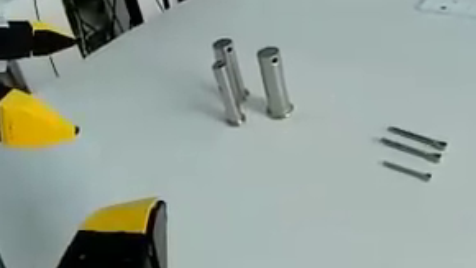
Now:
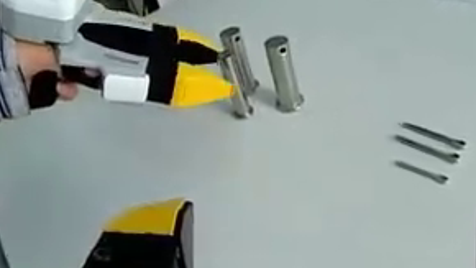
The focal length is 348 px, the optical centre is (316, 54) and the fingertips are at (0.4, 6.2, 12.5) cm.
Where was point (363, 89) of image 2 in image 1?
[349, 97]
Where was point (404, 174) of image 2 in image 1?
[389, 174]
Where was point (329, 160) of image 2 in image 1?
[319, 162]
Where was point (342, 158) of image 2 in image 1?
[331, 160]
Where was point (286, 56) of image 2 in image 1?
[277, 66]
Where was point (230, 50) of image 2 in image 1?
[223, 60]
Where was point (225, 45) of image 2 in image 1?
[218, 55]
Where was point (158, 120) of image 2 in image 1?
[151, 128]
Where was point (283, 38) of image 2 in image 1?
[274, 49]
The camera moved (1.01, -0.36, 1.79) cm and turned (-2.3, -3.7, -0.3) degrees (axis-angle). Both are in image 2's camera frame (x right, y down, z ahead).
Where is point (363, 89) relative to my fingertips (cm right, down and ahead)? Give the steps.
Match in image 1: (349, 97)
Lens distortion: small
Corrected for the turn = (349, 97) rotated by (2.3, 3.7, 0.3) degrees = (371, 83)
Shift in x = 371 − 363 = 8 px, too small to triangulate
Depth ≈ 31.2 cm
Right of the camera = (x − centre x) × depth ÷ focal length = (363 − 316) × 31.2 ÷ 348 = 4.2 cm
Down from the camera = (y − centre y) × depth ÷ focal length = (89 − 54) × 31.2 ÷ 348 = 3.1 cm
From the fingertips = (right, down, depth) − fingertips = (4.2, 3.1, 31.2) − (0.4, 6.2, 12.5) = (3.8, -3.1, 18.7) cm
If I closed now, would that point be between the fingertips? no
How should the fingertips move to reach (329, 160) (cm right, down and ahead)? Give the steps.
Match in image 1: (319, 162)
Lens distortion: too large to triangulate
Depth ≈ 24.5 cm
Right of the camera ≈ 0.9 cm
Down from the camera ≈ 7.7 cm
From the fingertips = (right, down, depth) − fingertips = (0.9, 7.7, 24.5) − (0.4, 6.2, 12.5) = (0.5, 1.5, 12.0) cm
If I closed now, would that point be between the fingertips? no
